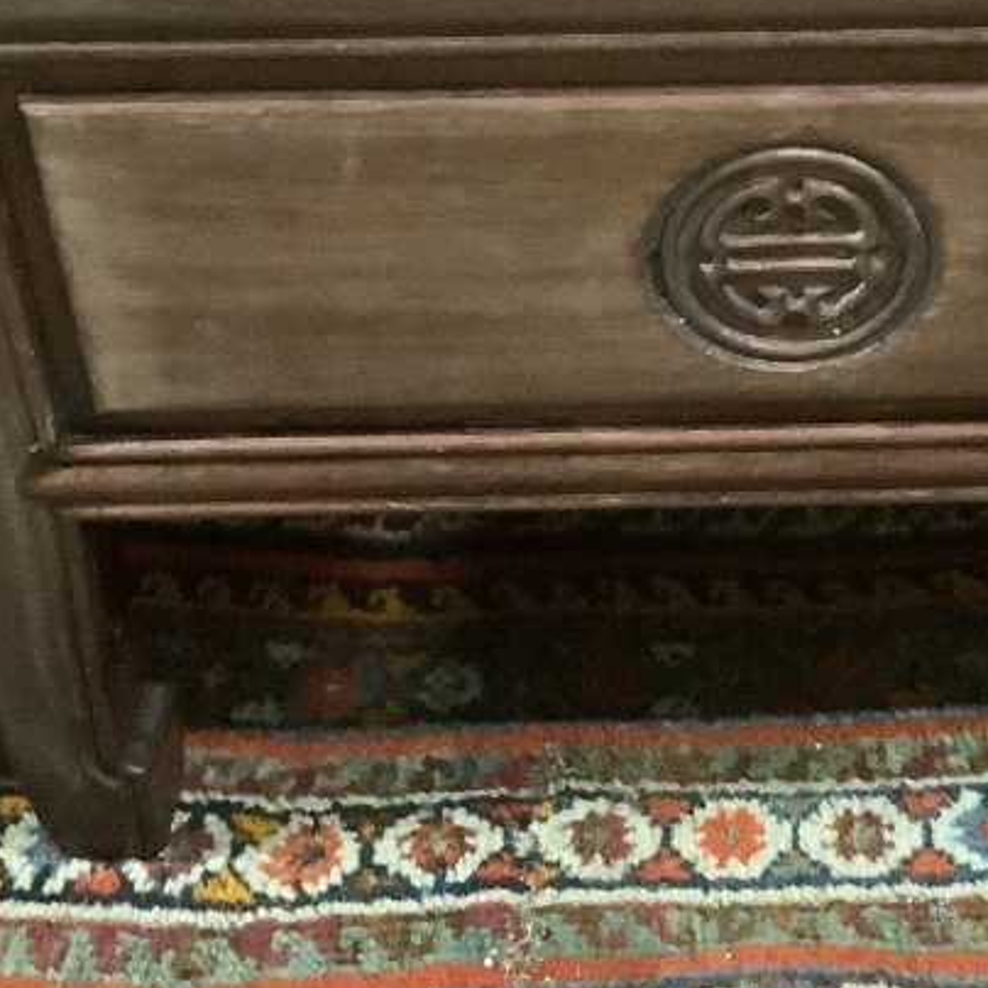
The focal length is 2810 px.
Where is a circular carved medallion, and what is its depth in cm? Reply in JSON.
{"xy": [791, 255], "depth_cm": 75.2}
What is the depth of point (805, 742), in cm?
94.4
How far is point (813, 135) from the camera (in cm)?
73.2
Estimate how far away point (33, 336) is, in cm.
76.5
